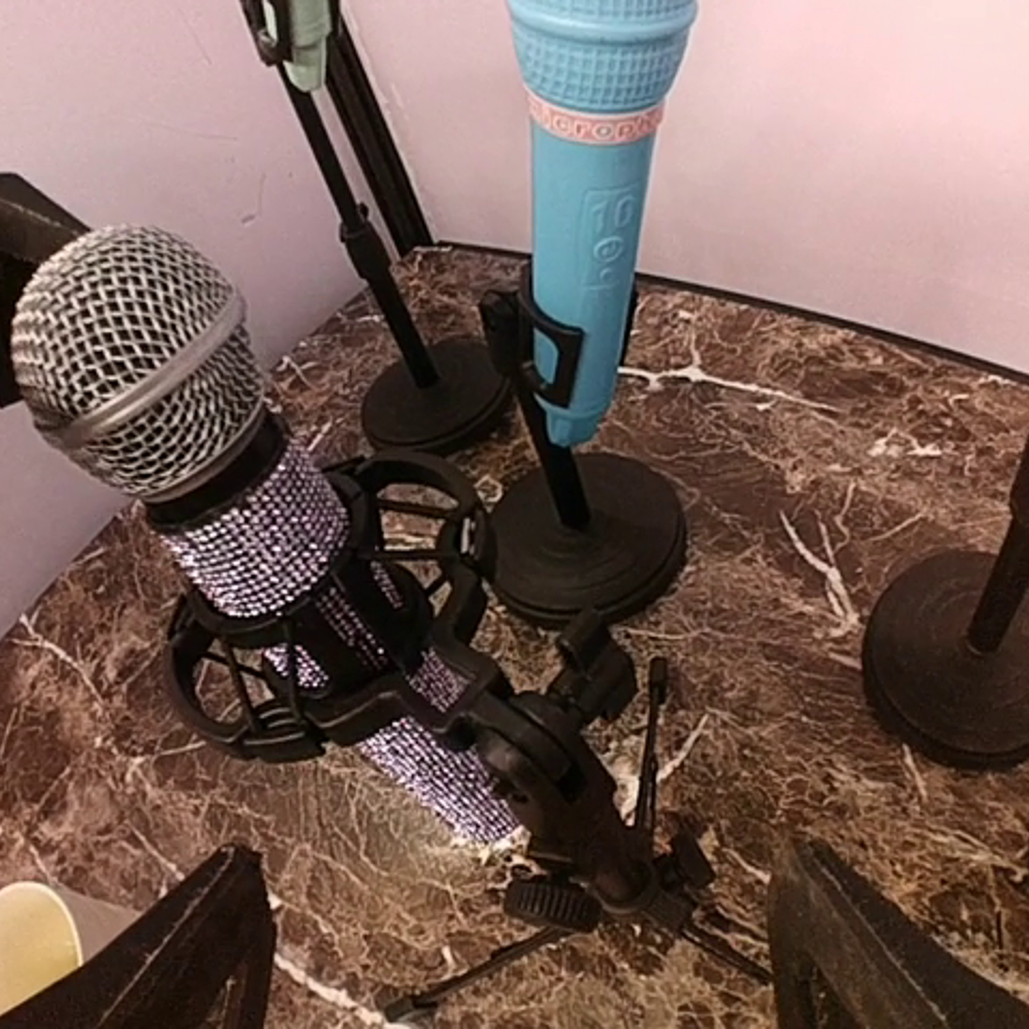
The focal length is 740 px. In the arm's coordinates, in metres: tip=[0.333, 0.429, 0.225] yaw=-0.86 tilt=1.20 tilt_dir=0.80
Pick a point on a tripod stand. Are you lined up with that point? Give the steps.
Tripod stand: at (588, 858)
Going straight down, the gripper lands at: (652, 1000)
Gap right in the picture ≈ 0.001 m
Gap up in the picture ≈ 0.019 m
Picture right, in the arm's axes = (cos(yaw), sin(yaw)) = (cos(-0.86), sin(-0.86)) = (0.652, -0.758)
Picture up, in the arm's axes = (-sin(yaw), cos(yaw)) = (0.758, 0.652)
Move = gap right * picture right + gap up * picture up = 0.001 * (0.652, -0.758) + 0.019 * (0.758, 0.652) = (0.015, 0.012) m
Goal = tip + move = (0.333, 0.429) + (0.015, 0.012) = (0.348, 0.441) m
Distance to move = sqrt(0.015^2 + 0.012^2) = 0.019 m
Lined up (within 0.02 m)? 0.019 < 0.02, so yes
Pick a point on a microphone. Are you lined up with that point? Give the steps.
Microphone: at (136, 365)
Going straight down, the gripper lands at: (652, 1000)
Gap right in the picture ≈ -0.059 m
Gap up in the picture ≈ 0.076 m
Picture right, in the arm's axes = (cos(yaw), sin(yaw)) = (cos(-0.86), sin(-0.86)) = (0.652, -0.758)
Picture up, in the arm's axes = (-sin(yaw), cos(yaw)) = (0.758, 0.652)
Move = gap right * picture right + gap up * picture up = -0.059 * (0.652, -0.758) + 0.076 * (0.758, 0.652) = (0.019, 0.094) m
Goal = tip + move = (0.333, 0.429) + (0.019, 0.094) = (0.352, 0.523) m
Distance to move = sqrt(0.019^2 + 0.094^2) = 0.096 m
Lined up (within 0.02 m)? 0.096 >= 0.02, so no
